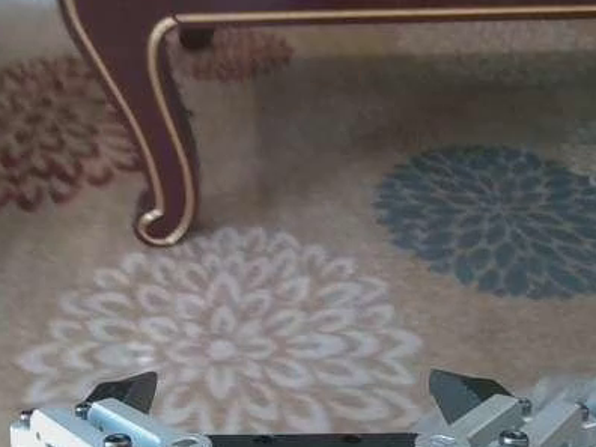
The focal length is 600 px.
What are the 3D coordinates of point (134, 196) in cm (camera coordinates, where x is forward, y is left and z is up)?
(90.4, 25.2, 4.1)

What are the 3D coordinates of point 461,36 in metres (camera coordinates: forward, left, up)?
(1.429, -0.381, 0.437)

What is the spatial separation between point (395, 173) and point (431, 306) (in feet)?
0.963

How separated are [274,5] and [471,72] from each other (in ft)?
2.495

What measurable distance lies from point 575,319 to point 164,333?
1.614ft

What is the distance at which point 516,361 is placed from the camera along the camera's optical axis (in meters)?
0.672

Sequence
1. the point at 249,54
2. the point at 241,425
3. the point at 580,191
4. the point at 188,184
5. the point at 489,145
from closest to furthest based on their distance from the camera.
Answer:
the point at 241,425, the point at 188,184, the point at 580,191, the point at 489,145, the point at 249,54

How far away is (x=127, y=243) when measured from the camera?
0.816 metres

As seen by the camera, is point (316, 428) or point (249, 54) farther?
point (249, 54)

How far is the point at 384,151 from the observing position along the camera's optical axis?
3.351 feet

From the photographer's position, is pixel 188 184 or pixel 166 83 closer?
pixel 166 83

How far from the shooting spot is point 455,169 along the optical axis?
3.222ft

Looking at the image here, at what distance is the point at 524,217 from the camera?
883 mm

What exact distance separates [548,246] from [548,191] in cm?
13.6

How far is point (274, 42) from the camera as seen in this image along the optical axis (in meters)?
1.395

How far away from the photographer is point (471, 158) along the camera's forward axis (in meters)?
1.008

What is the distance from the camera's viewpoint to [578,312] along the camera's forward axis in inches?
28.98

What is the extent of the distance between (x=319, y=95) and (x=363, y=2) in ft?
1.794

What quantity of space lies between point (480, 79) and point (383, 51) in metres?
0.232

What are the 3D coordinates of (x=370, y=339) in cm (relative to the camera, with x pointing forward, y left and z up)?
(69.2, -8.4, -13.5)

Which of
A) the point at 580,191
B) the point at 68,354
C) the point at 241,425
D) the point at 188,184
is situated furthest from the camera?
the point at 580,191

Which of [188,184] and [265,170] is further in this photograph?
[265,170]

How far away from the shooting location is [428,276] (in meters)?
0.779
